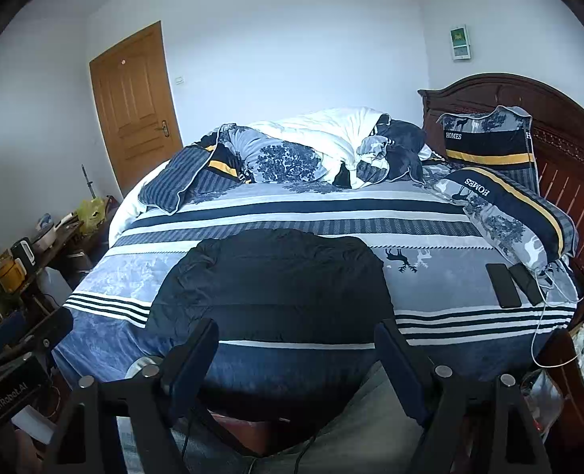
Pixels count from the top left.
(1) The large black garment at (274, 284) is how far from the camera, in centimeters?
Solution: ~48.4 cm
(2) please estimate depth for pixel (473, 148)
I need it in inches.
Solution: ~38.4 in
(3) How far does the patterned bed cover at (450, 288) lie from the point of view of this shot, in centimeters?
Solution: ~51.0 cm
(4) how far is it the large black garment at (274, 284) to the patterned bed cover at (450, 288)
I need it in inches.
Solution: ~17.0 in
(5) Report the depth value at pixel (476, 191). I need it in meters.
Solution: ~0.780 m
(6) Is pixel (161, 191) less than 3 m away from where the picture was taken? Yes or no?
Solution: Yes
